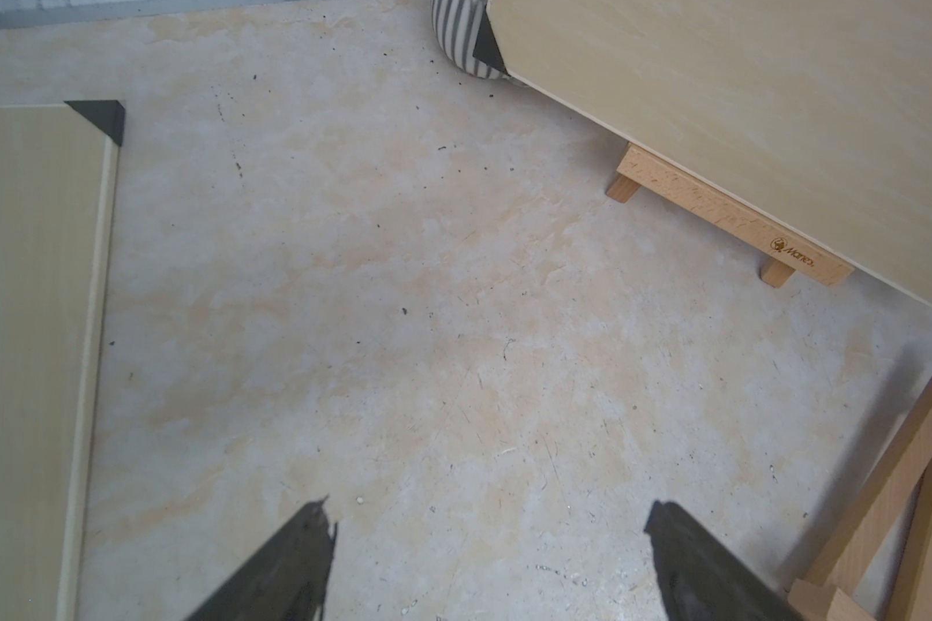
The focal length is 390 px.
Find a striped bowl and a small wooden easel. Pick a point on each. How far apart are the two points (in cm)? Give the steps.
Striped bowl: pixel (459, 18), depth ≈ 29.4 cm
Small wooden easel: pixel (723, 216), depth ≈ 28.5 cm
Offset across the image ≈ 24.1 cm
Depth offset = 29.4 − 28.5 = 0.9 cm
Distance = √(offset across the image² + depth offset²) = √(24.1² + 0.9²) = 24.1 cm
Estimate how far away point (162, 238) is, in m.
0.261
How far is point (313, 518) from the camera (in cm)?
8.5
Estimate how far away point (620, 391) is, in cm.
28.5
